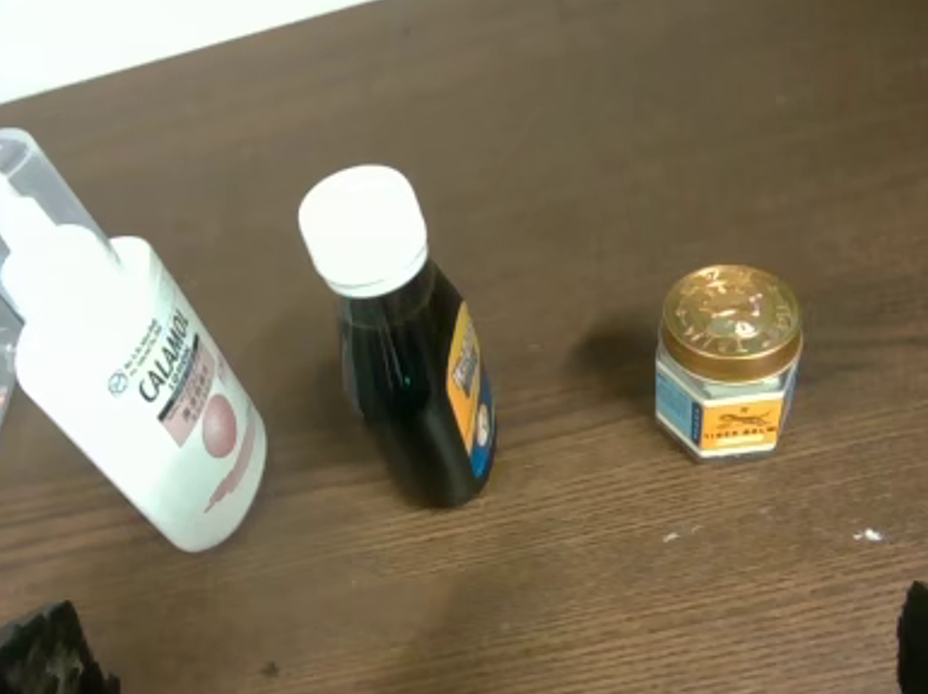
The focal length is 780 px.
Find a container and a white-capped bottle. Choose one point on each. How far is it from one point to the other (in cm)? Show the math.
Container: at (726, 353), depth ≈ 21.7 cm
White-capped bottle: at (121, 365), depth ≈ 21.1 cm
Difference in the image plane ≈ 16.5 cm
Depth difference = 21.7 − 21.1 = 0.6 cm
Distance = √(difference in the image plane² + depth difference²) = √(16.5² + 0.6²) = 16.5 cm
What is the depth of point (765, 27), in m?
0.429
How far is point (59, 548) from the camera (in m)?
0.283
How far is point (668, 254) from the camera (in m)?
0.322
